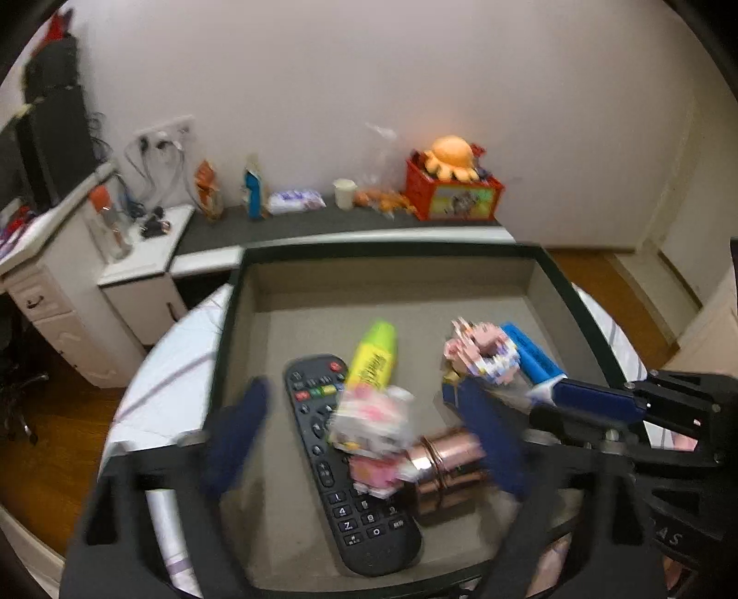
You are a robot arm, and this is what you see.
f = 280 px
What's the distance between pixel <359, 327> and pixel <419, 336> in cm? 5
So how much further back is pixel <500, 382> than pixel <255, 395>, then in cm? 9
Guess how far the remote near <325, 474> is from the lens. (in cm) 14
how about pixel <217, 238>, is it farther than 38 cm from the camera yep
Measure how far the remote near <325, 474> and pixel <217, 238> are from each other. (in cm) 88
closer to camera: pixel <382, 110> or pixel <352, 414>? pixel <352, 414>
